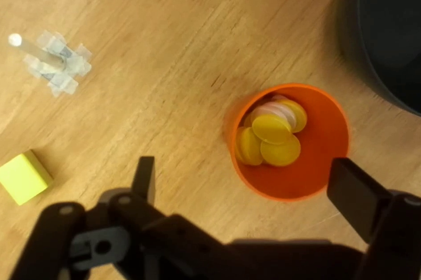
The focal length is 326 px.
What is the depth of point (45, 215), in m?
0.105
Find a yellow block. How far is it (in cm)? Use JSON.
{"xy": [22, 178], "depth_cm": 25.9}
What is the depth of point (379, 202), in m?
0.123
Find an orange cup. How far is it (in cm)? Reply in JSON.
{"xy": [322, 141], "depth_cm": 23.0}
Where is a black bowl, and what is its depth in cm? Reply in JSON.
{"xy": [412, 57], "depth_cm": 28.1}
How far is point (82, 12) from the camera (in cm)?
26.5
